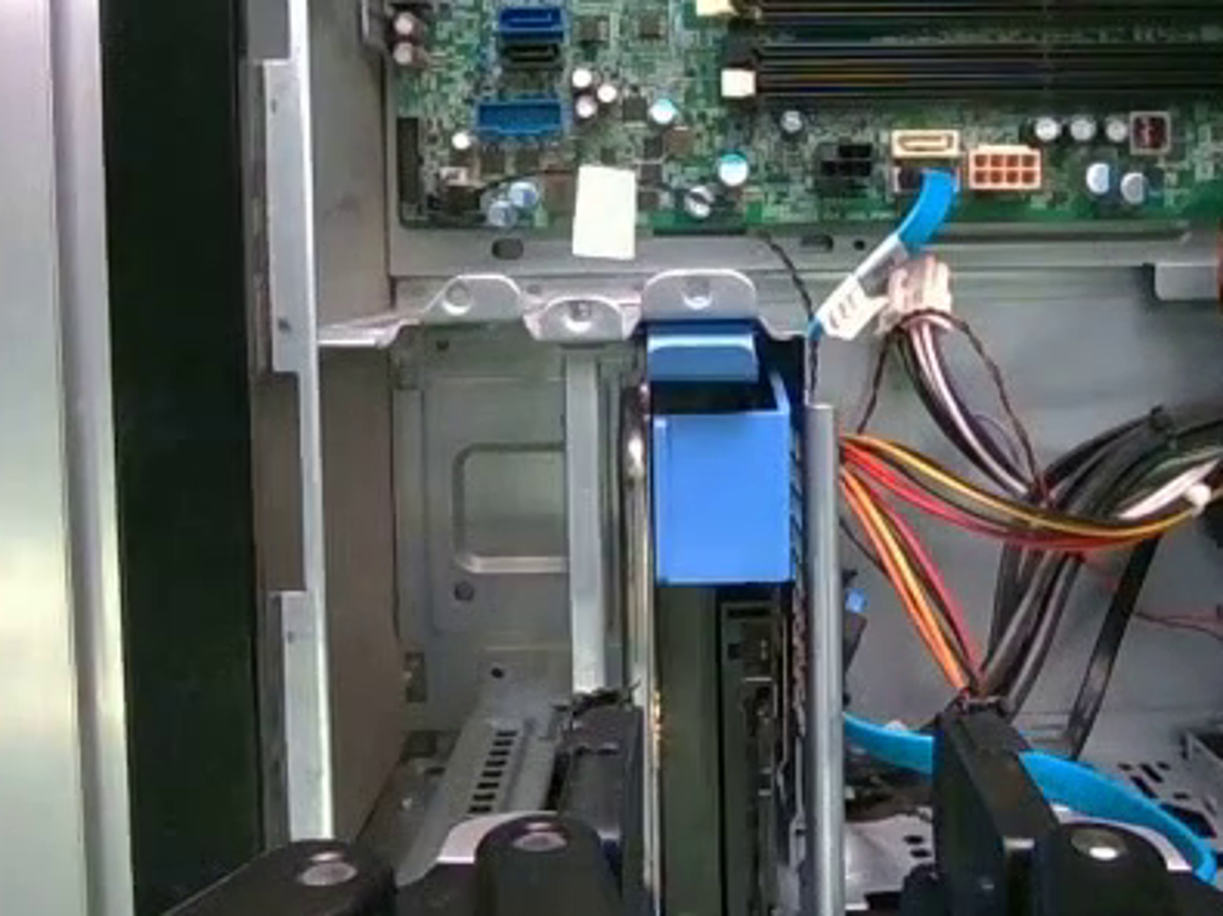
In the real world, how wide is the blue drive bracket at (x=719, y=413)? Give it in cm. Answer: Close to 2.1 centimeters.
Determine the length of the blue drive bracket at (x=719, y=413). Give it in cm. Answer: It's 4.0 centimeters long.
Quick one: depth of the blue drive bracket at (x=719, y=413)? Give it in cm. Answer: Depth: 18.7 centimeters.
